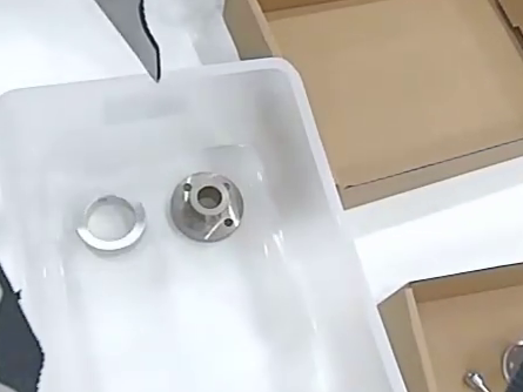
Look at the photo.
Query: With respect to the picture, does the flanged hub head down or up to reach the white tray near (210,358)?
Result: down
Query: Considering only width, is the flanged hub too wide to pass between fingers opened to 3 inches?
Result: no
